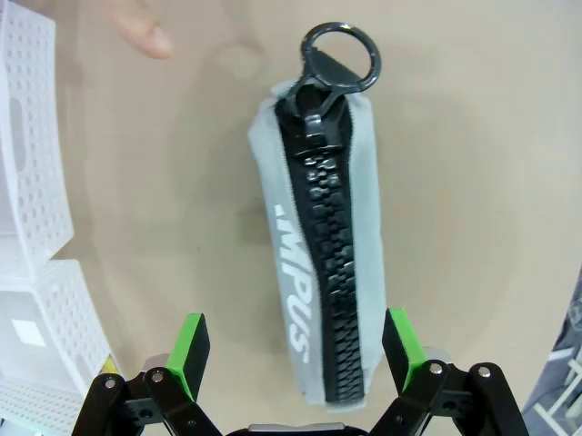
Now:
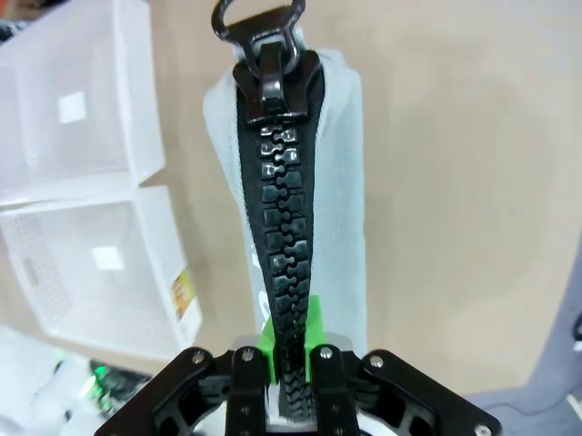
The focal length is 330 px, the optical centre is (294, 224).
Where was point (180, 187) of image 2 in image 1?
[93, 263]
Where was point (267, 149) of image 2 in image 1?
moved
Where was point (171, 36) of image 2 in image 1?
[74, 65]
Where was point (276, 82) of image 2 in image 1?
moved
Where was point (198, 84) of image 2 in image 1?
[105, 131]
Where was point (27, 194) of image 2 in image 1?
out of view
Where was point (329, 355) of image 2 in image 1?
on the gripper
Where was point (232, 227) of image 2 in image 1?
[159, 313]
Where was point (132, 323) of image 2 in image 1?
[63, 403]
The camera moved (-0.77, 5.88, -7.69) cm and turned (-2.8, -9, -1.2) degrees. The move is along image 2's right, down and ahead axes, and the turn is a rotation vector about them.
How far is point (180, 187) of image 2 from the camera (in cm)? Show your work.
In image 1: (93, 263)
Lens distortion: too large to triangulate
Depth by eye: about 35.2 cm
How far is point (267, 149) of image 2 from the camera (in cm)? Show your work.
In image 1: it moved, so can't triangulate
Depth by eye: about 10.2 cm
